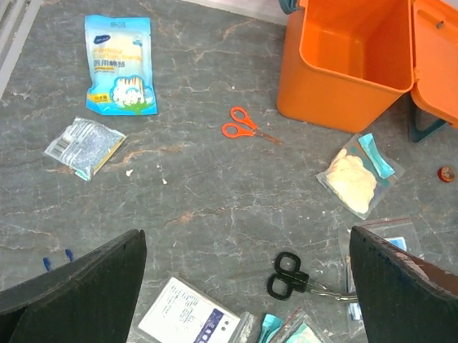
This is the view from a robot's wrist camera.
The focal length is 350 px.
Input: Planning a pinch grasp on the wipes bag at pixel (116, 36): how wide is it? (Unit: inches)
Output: 3.3
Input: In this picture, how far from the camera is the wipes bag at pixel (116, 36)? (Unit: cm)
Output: 52.2
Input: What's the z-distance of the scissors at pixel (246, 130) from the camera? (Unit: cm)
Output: 52.1
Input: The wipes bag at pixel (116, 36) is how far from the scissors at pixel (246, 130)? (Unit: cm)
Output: 24.0
